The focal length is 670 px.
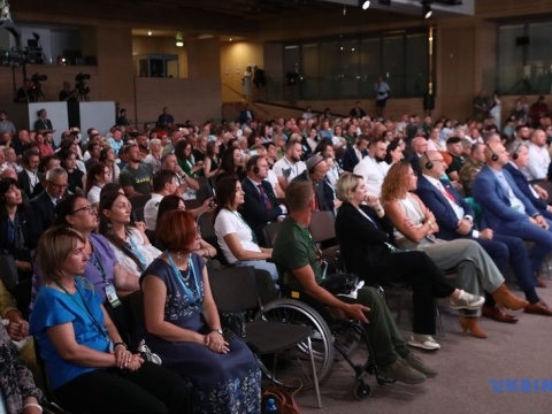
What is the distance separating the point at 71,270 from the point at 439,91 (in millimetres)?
17591

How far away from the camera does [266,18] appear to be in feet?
73.9

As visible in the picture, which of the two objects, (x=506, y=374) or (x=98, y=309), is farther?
(x=506, y=374)

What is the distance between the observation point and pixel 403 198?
4707 millimetres

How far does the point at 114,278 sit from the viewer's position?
352 centimetres

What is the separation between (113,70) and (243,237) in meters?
14.9

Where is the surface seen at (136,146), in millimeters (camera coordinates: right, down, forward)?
(-1477, -638, 7034)

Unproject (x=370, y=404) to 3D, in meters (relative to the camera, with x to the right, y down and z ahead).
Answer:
(0.49, 1.03, 3.47)

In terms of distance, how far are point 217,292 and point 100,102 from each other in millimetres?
12273

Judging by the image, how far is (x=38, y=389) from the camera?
8.10 feet

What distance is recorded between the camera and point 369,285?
4216 millimetres

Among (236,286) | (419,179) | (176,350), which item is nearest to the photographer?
(176,350)

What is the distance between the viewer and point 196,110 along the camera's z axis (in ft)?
66.2

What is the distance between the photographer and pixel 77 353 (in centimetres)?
258

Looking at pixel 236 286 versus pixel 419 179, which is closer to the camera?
pixel 236 286

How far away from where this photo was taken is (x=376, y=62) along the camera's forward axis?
20.8 metres

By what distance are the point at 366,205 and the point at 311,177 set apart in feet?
5.59

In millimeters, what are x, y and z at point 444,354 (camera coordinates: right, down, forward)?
(1042, 914, 4134)

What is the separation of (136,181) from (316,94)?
15.7 metres

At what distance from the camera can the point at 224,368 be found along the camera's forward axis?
2.85 m

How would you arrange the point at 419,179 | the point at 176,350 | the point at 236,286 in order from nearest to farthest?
the point at 176,350 → the point at 236,286 → the point at 419,179

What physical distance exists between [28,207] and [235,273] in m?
1.98

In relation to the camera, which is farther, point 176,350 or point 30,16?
point 30,16
